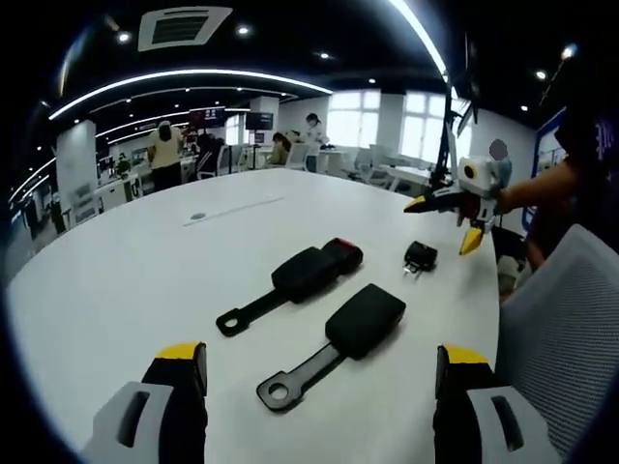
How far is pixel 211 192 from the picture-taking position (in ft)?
2.026

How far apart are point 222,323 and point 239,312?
2.2 cm

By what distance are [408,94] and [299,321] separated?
16.772 ft

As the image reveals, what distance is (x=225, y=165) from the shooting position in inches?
83.75

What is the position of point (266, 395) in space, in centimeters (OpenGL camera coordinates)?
(-4.0, -11.4, -12.3)

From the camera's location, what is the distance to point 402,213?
0.534 m

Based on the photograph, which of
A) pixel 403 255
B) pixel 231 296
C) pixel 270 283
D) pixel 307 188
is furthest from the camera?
pixel 307 188

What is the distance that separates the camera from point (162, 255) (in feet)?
0.921

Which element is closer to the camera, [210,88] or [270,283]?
[270,283]

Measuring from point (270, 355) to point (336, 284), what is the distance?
125 millimetres

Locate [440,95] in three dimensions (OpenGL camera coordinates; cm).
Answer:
(259.2, 321.5, -284.5)

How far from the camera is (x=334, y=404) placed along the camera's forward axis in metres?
0.126

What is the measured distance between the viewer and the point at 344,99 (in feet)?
14.049

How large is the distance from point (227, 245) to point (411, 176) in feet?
7.003

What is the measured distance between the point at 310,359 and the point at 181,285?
197 mm

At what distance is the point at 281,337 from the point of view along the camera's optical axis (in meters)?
0.183

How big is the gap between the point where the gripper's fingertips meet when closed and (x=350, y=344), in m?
0.057

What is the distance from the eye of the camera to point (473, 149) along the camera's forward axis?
2.730 meters

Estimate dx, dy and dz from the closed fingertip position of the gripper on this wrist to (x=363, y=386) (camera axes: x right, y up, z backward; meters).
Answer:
(0.035, -0.059, -0.025)

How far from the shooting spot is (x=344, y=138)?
4.646 m

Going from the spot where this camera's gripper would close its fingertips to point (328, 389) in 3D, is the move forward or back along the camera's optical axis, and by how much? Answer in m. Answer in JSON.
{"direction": "forward", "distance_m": 0.023}

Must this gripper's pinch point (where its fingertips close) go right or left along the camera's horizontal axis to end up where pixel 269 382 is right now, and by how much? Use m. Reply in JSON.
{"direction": "left", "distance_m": 0.042}

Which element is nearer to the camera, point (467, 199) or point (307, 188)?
point (467, 199)

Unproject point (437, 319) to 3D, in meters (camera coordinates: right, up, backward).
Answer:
(0.144, -0.088, -0.206)

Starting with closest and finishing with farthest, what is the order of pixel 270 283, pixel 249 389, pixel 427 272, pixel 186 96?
1. pixel 249 389
2. pixel 270 283
3. pixel 427 272
4. pixel 186 96

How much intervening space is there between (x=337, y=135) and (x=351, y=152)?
0.715 m
